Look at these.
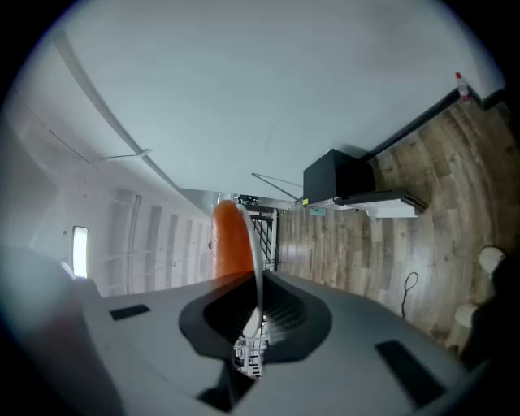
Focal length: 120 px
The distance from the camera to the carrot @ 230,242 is 4 inches.
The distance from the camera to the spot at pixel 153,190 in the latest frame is 72 inches.
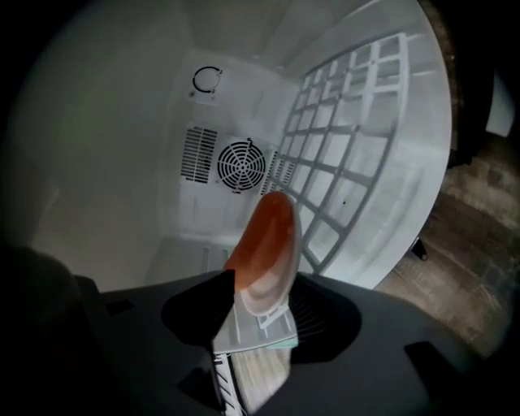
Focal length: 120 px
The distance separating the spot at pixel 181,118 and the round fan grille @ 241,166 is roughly 5 inches.
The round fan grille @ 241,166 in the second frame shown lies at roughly 7 inches from the camera.
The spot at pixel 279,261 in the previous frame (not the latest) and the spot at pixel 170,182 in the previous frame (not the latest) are 104 inches apart.
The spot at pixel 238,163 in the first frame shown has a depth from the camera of 46 inches.
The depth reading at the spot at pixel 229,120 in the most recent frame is 6 inches.
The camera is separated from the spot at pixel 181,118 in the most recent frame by 5 inches.
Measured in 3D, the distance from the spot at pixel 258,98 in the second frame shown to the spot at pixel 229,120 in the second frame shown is 2 inches.
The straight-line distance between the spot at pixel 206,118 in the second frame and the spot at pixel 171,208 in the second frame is 6 inches.
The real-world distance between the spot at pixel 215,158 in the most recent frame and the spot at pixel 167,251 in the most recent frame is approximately 7 inches.
